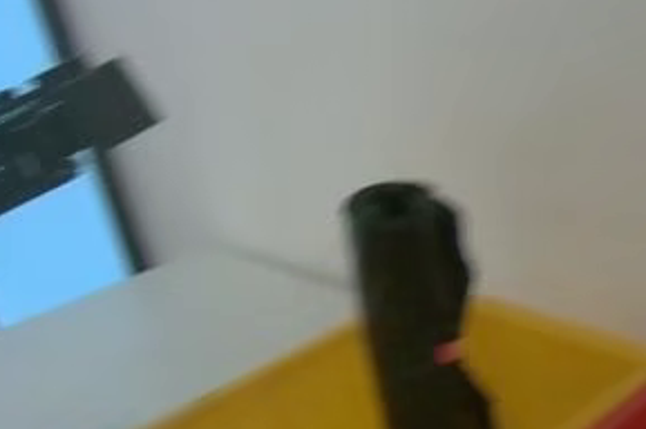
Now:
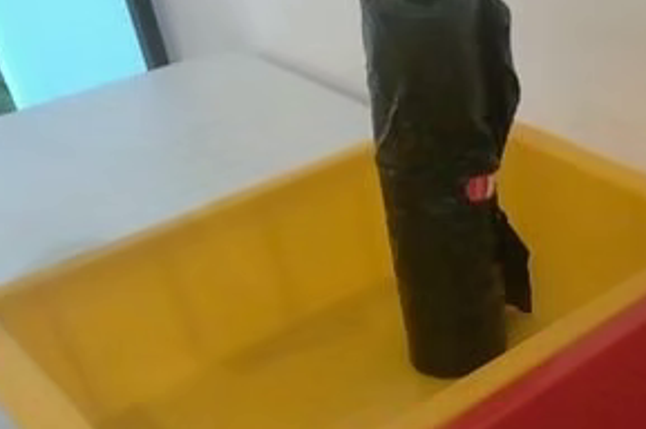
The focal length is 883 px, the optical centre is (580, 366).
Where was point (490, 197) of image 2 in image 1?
[453, 360]
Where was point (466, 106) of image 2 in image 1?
[434, 291]
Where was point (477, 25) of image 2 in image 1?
[435, 229]
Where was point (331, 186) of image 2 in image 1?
[324, 361]
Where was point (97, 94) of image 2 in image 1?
[93, 300]
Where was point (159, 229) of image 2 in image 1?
[183, 412]
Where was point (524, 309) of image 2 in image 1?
out of view
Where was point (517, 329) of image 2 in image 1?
out of view
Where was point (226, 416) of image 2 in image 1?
out of view
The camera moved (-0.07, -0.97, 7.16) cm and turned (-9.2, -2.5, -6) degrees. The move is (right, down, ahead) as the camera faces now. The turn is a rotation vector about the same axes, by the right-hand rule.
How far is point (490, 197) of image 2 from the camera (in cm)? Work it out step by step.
Match in image 1: (453, 360)
Lens distortion: small
With the camera's turn undone = (453, 360) rotated by (9.2, 2.5, 6) degrees = (499, 206)
Disparity in x = 499 − 490 = 9 px, too small to triangulate
Estimated depth ≈ 32.8 cm
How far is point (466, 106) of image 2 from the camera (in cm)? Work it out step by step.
Match in image 1: (434, 291)
Lens distortion: small
With the camera's turn undone = (434, 291) rotated by (9.2, 2.5, 6) degrees = (486, 133)
Disparity in y = 133 − 106 = 27 px
Pixels from centre = 133 − 366 = -233 px
Depth = (focal length × move down − pixels from centre × move ahead) ÷ disparity = (883 × (-0.97) − (-233) × 7.16) ÷ 27 = (-856.51 − (-1668.28)) ÷ 27 = 811.77 ÷ 27 = 30.1 cm
